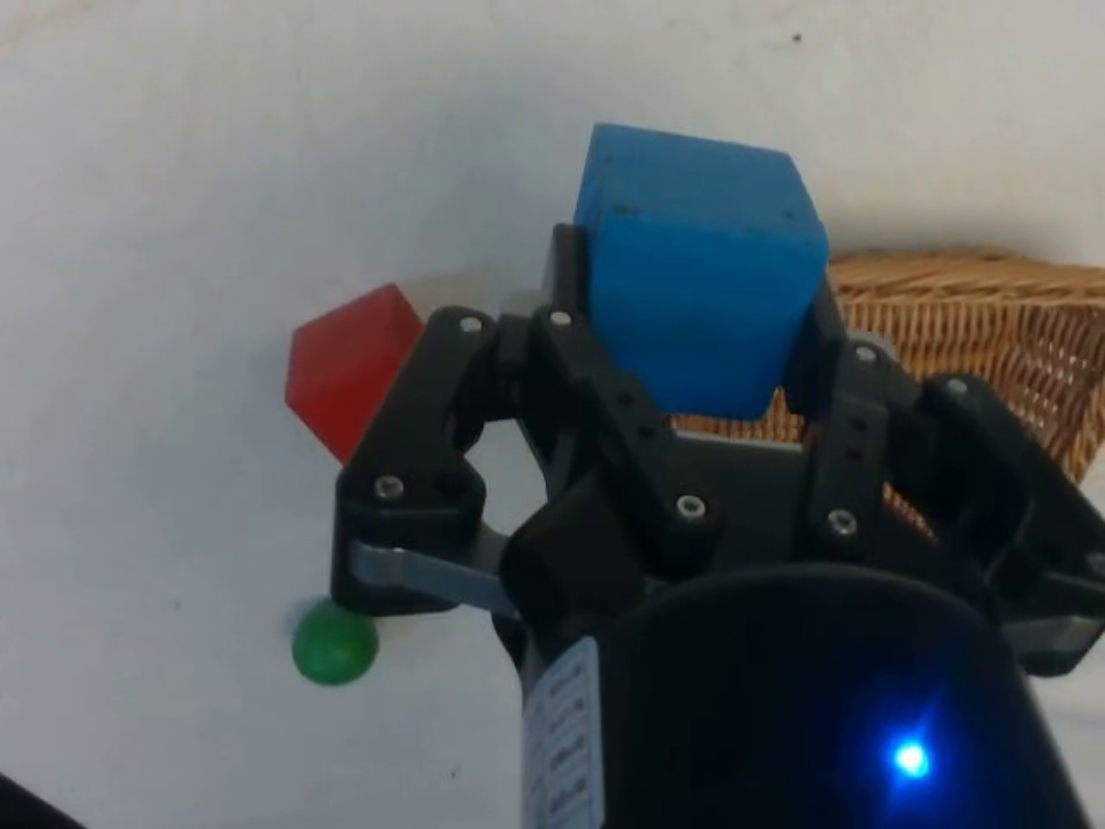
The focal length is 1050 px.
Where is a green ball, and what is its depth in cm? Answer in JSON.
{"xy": [335, 646], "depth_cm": 52.8}
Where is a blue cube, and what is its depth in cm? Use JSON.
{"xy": [708, 237], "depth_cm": 19.3}
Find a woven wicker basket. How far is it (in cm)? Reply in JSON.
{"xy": [1014, 320], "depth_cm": 45.8}
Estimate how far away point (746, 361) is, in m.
0.212
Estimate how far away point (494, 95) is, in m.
0.388
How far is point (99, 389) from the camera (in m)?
0.458
